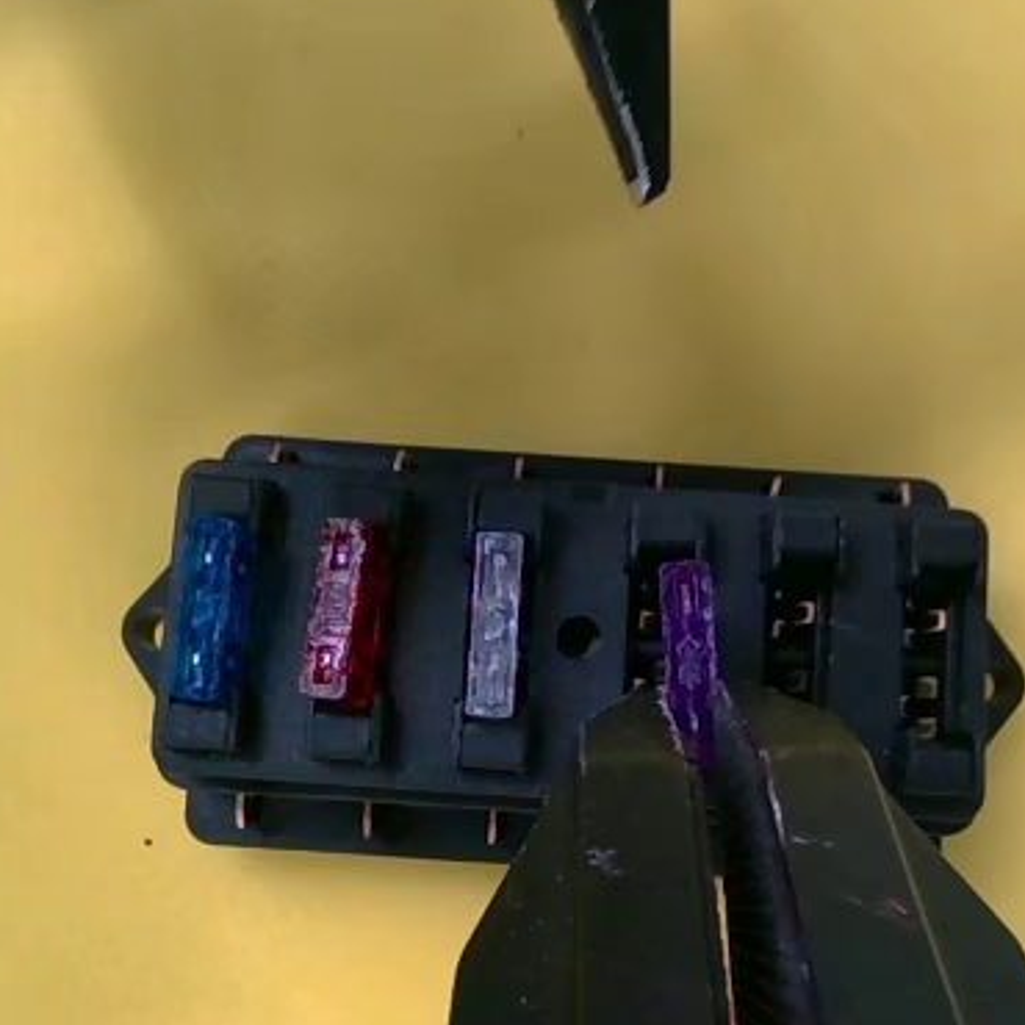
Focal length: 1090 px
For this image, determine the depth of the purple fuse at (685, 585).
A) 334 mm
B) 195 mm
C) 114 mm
C
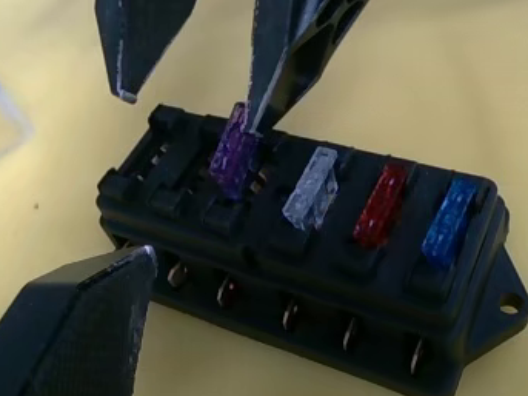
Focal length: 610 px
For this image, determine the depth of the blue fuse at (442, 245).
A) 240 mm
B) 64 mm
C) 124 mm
C
